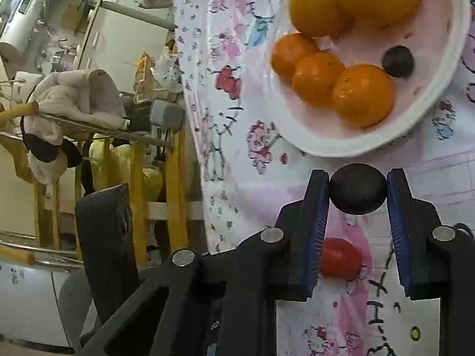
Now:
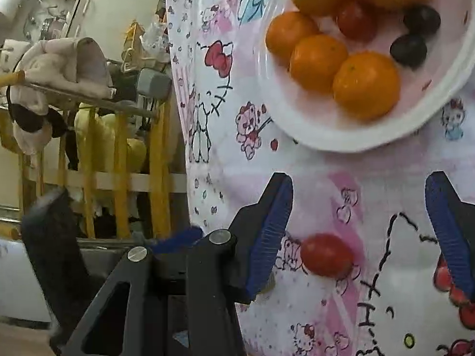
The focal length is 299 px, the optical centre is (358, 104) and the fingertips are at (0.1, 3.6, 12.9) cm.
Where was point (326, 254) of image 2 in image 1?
[335, 257]
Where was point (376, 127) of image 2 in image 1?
[374, 132]
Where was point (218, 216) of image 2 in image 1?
[234, 230]
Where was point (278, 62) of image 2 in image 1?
[283, 81]
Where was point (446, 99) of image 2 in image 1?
[433, 101]
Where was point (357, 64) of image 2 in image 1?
[352, 75]
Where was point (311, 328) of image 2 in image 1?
[323, 330]
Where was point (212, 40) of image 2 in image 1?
[222, 65]
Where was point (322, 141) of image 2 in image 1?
[326, 149]
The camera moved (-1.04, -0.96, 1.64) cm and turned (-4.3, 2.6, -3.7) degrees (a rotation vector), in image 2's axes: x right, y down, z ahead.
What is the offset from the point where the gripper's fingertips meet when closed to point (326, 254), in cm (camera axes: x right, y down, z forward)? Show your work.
In image 1: (335, 257)
Lens distortion: large, but it mostly cancels out here
Corrected for the turn = (335, 257) rotated by (4.3, -2.6, 3.7) degrees = (313, 228)
Disparity in y = 228 - 254 = -26 px
Pixels from centre = 228 - 104 = 124 px
Depth = (focal length × move down - pixels from centre × move ahead) / disparity = (299 × (-0.96) - 124 × 1.64) / (-26) = (-287.04 - 203.36) / (-26) = -490.4 / (-26) = 18.9 cm
Right of the camera ≈ -2.2 cm
Down from the camera ≈ 10.5 cm
From the fingertips = (right, down, depth) - fingertips = (-2.2, 10.5, 18.9) - (0.1, 3.6, 12.9) = (-2.3, 6.9, 6.0) cm
Would the fingertips close on that exact spot? no
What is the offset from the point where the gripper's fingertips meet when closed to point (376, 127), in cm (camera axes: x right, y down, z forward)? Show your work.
In image 1: (374, 132)
Lens distortion: small
Corrected for the turn = (374, 132) rotated by (4.3, -2.6, 3.7) degrees = (359, 110)
Disparity in x = 359 - 376 = -17 px
Pixels from centre = 359 - 358 = 1 px
Depth = (focal length × move right - pixels from centre × move ahead) / disparity = (299 × (-1.04) - 1 × 1.64) / (-17) = (-310.96 - 1.64) / (-17) = -312.6 / (-17) = 18.4 cm
Right of the camera = (x - centre x) × depth / focal length = (376 - 358) × 18.4 / 299 = 1.1 cm
Down from the camera = (y - centre y) × depth / focal length = (127 - 104) × 18.4 / 299 = 1.4 cm
From the fingertips = (right, down, depth) - fingertips = (1.1, 1.4, 18.4) - (0.1, 3.6, 12.9) = (1.0, -2.2, 5.5) cm
Would the fingertips close on that exact spot? no
